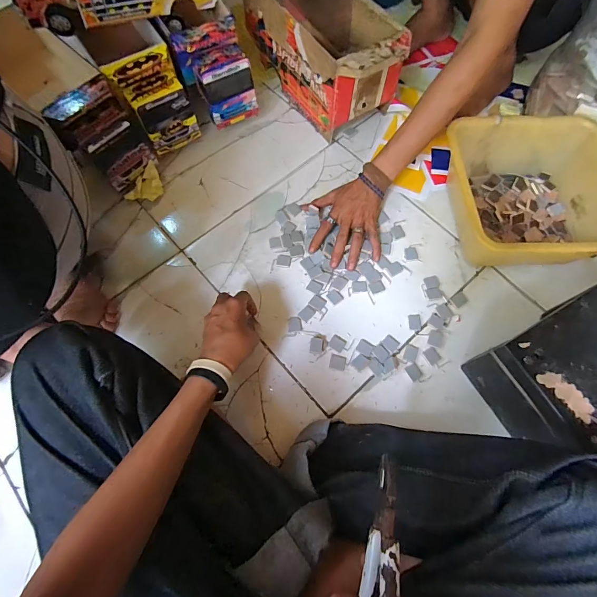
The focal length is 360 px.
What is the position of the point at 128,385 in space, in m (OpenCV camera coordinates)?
(-0.194, 0.100, 0.420)

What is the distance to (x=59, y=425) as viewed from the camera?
38.2 centimetres

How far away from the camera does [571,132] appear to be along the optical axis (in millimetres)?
621

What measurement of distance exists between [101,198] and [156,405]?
44.8cm

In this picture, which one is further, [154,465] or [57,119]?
[57,119]

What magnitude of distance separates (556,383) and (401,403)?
0.21 m

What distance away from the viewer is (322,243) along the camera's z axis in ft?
2.11

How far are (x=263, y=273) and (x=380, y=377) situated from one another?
0.27m

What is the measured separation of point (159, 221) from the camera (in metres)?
0.70

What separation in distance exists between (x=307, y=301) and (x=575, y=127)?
0.55m

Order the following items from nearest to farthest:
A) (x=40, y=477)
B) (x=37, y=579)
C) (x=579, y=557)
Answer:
(x=37, y=579) → (x=579, y=557) → (x=40, y=477)

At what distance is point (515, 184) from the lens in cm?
69.1

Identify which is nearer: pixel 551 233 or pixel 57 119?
pixel 57 119

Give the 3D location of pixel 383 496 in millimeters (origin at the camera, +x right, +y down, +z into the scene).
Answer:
(81, 188, 344)

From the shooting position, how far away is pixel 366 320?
0.61 meters

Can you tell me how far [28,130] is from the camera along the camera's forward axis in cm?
40.0

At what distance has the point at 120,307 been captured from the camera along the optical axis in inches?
24.61

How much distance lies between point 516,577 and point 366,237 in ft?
1.61

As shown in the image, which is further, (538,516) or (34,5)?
(34,5)

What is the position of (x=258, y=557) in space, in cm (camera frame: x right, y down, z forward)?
(-4.1, 27.2, 38.3)

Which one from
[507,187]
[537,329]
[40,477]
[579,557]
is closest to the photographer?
[579,557]

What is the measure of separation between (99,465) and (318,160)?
630 mm

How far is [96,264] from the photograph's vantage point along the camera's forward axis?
64.8 centimetres
